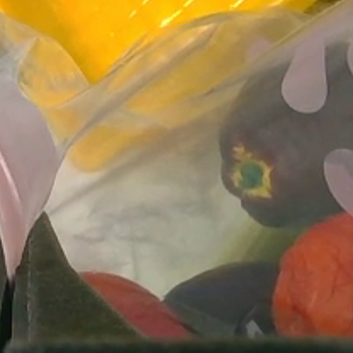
From the lens, the point at x=328, y=46 is about 10.4 inches away.
The distance between the lens and the point at x=202, y=320 is 9.2 inches.
The point at x=6, y=231 sits 4.5 inches from the camera.
